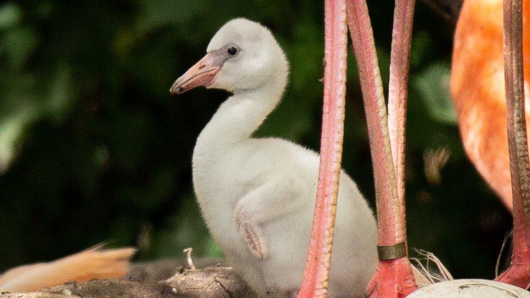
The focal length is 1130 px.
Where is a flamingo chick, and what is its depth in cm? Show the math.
Location: (268, 175)
Edge pixels: (212, 40), (333, 296)
Size in the image = √((333 − 212)² + (296 − 40)²) = 283 px
Actual size ≈ 15.0 cm
Depth = focal length × actual size ÷ size in the image = 1130 × 15.0 ÷ 283 = 59.9 cm
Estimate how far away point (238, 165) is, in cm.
59.9
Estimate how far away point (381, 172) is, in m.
0.52
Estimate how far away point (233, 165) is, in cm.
59.9
